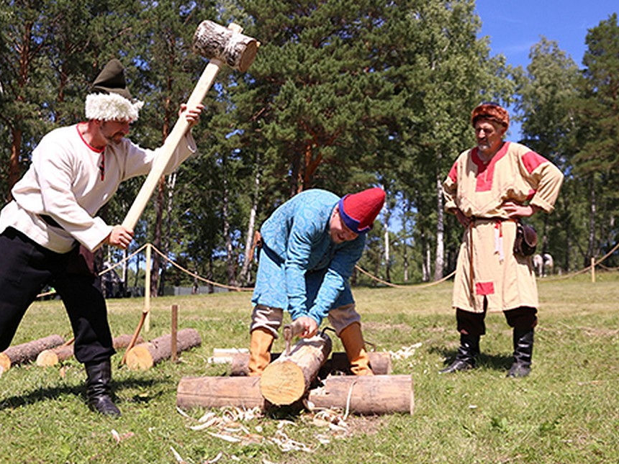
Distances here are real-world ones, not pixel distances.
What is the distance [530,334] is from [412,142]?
73.1 ft

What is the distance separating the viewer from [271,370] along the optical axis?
13.6ft

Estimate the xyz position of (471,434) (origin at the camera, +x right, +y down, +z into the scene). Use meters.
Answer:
(0.93, 1.16, 3.93)

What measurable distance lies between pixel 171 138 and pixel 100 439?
76.5 inches

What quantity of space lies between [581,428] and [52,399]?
344 cm

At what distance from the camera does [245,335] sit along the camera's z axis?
8.38 m

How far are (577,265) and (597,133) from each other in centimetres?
2336

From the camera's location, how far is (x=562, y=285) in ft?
77.7

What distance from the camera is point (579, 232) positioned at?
5112 centimetres

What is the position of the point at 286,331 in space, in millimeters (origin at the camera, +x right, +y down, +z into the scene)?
(-176, 768, 5303)

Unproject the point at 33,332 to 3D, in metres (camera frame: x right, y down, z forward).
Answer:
(-3.58, 1.30, 8.89)

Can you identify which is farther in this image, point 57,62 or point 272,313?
point 57,62

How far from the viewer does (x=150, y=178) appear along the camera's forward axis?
14.5 ft

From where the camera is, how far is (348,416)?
4.37 meters

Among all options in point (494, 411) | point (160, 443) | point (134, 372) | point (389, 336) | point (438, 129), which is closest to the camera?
point (160, 443)

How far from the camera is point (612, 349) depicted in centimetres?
688

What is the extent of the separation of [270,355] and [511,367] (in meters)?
2.06

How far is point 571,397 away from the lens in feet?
15.5

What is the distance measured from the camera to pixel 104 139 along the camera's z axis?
4.30 meters

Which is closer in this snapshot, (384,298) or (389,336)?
(389,336)

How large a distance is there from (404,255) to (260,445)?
45079mm

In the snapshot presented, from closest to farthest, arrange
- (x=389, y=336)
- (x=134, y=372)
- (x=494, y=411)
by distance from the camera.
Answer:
(x=494, y=411) < (x=134, y=372) < (x=389, y=336)

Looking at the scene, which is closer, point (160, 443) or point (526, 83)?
point (160, 443)
